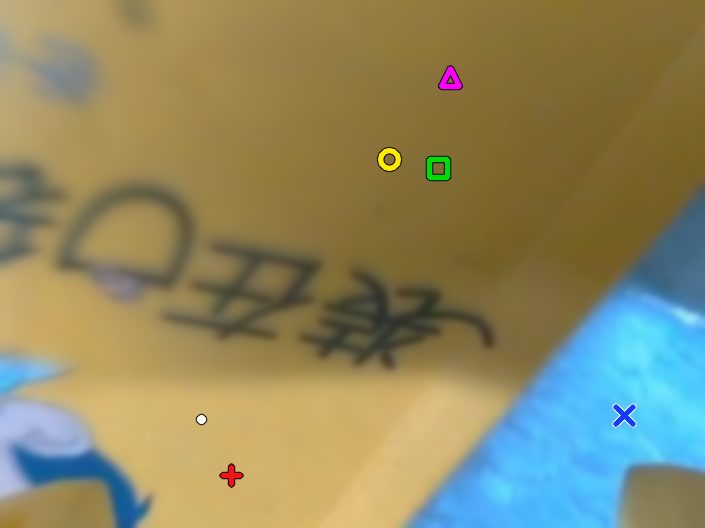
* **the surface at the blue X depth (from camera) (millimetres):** 117
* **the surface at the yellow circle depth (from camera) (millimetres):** 96
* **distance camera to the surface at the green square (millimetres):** 97
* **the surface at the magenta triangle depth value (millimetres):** 90
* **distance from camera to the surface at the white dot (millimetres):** 122
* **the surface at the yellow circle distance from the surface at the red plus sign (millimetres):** 57
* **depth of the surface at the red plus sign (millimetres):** 130
